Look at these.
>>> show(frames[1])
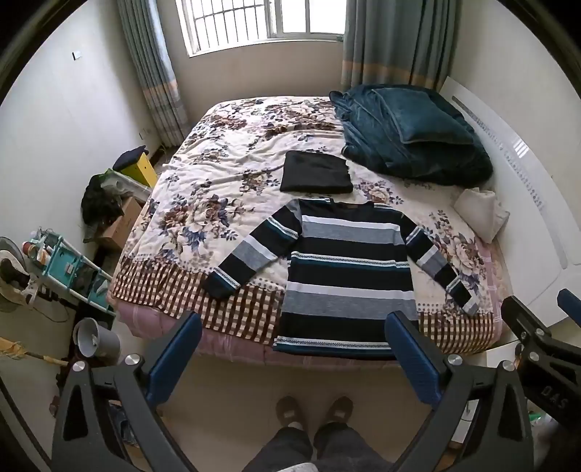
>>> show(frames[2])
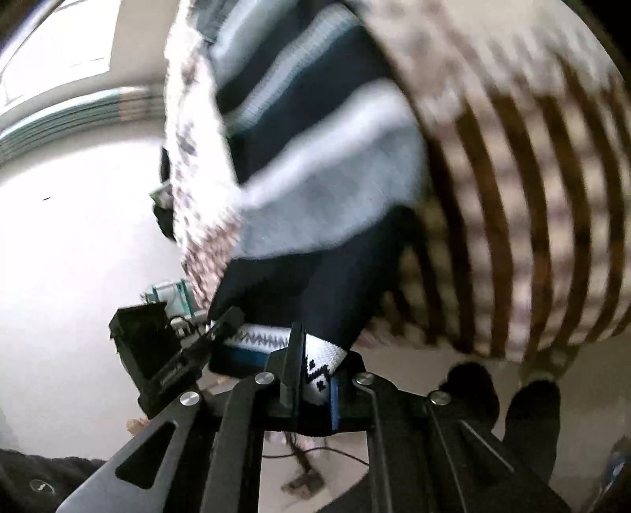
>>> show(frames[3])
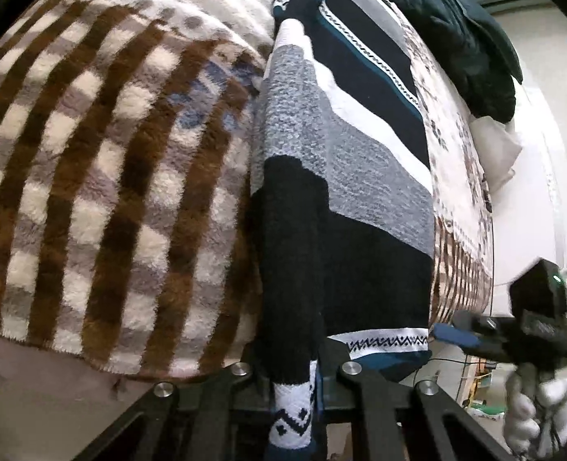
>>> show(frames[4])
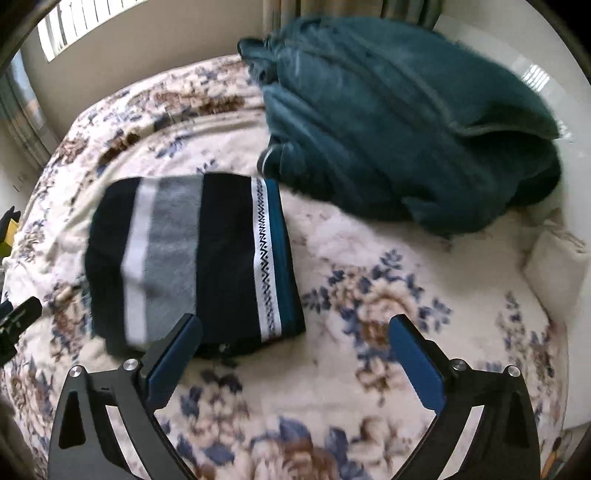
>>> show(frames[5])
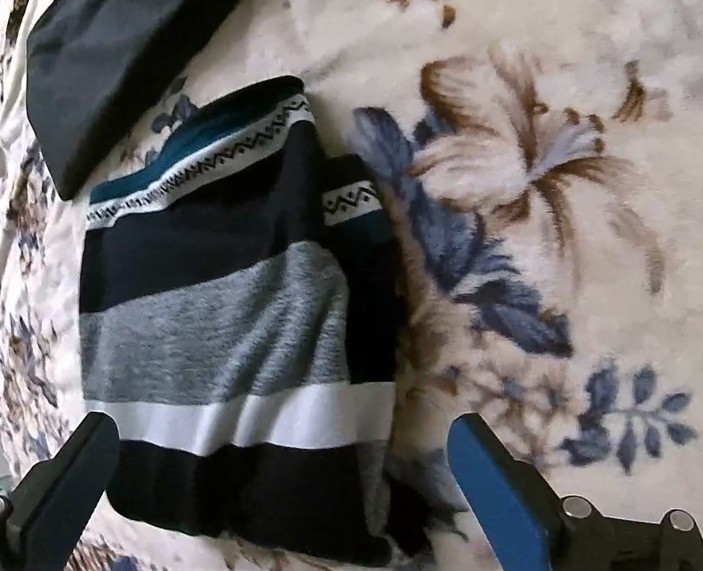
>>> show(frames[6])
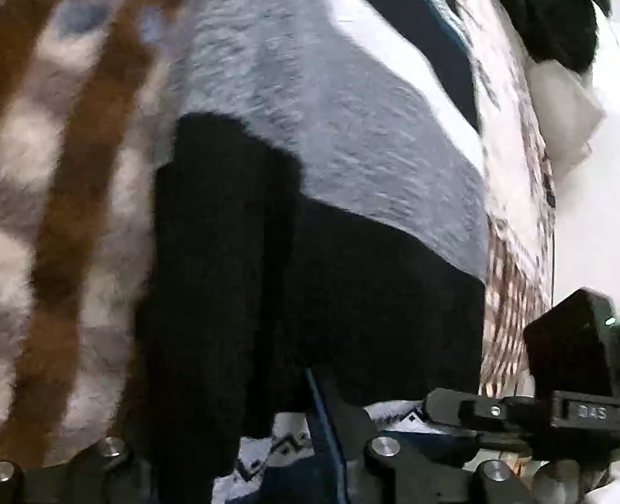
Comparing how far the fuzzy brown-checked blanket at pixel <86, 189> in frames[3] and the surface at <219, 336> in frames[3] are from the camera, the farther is the surface at <219, 336> in frames[3].
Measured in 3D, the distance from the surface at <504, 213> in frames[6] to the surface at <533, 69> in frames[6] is 64.3 cm.
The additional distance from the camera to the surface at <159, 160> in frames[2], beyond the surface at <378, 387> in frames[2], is 155.6 cm.
